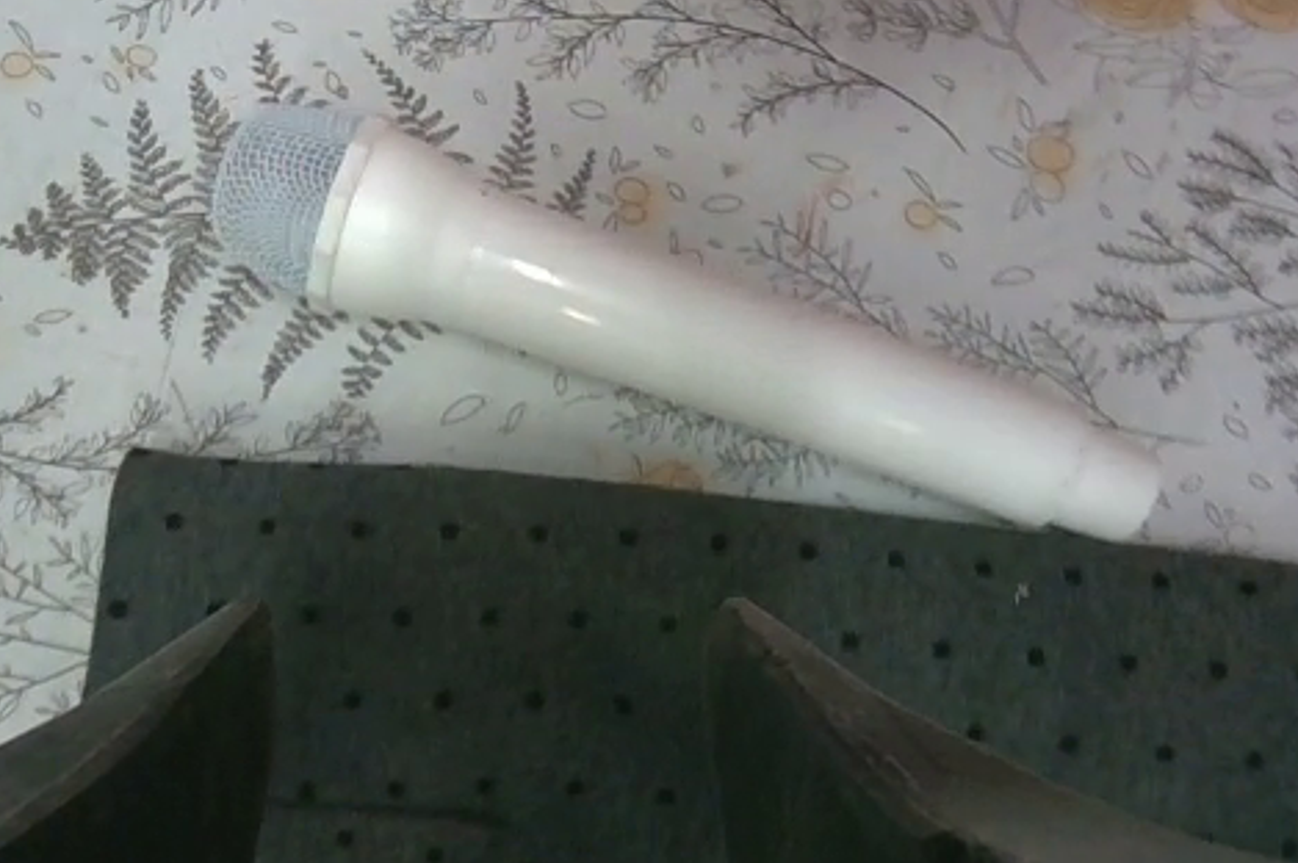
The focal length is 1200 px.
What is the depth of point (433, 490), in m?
0.28
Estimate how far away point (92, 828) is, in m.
0.09
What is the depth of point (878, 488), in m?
0.30
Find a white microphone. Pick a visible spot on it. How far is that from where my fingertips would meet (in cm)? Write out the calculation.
Where the fingertips would meet: at (486, 626), depth: about 14.9 cm
White microphone: at (355, 217), depth: about 26.9 cm
Ahead = object depth - fingertip depth = 26.9 - 14.9 = 12.0 cm
Right of the fingertips: about -3.0 cm
Down from the fingertips: about -7.7 cm
Total distance = sqrt(ahead^2 + right^2 + down^2) = sqrt(12.0^2 + (-3.0)^2 + (-7.7)^2) = 14.6 cm
